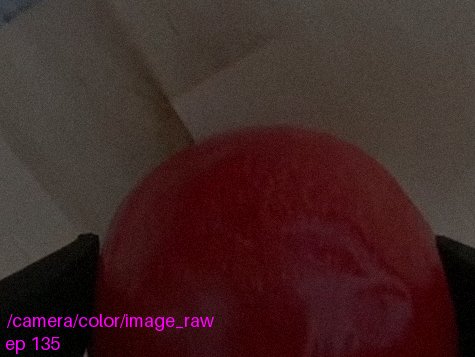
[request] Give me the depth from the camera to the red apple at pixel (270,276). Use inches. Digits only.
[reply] 2.9
